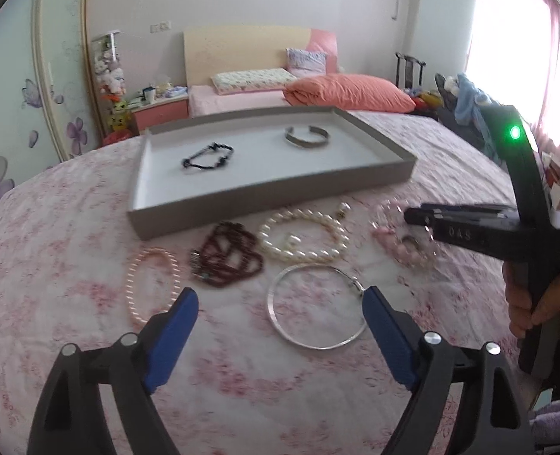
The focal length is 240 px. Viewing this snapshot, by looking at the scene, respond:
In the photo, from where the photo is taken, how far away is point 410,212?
0.691 ft

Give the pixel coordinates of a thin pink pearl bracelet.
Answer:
(151, 286)

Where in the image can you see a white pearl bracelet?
(304, 239)

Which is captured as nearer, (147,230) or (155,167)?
(147,230)

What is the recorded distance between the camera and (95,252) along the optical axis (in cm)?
17.6

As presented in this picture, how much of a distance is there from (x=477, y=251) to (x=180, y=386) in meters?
0.206

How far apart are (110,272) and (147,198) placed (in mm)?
97

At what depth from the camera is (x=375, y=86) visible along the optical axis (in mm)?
1139

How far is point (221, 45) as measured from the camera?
1561 mm

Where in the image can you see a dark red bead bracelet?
[226,259]

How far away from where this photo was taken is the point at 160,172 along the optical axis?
26.5 centimetres

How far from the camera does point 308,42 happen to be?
1.783 metres

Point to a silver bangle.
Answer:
(313,311)

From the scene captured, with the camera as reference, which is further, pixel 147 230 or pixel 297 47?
pixel 297 47

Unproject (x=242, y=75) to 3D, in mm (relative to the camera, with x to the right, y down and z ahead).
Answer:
(-303, -1229, 1632)

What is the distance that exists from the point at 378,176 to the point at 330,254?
125 millimetres

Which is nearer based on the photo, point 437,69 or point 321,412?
point 321,412

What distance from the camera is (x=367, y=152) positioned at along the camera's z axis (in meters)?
0.327

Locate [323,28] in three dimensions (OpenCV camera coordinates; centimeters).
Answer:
(44.2, -203.2, 176.7)

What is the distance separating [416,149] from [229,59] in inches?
78.36

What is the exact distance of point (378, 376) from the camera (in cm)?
12.1
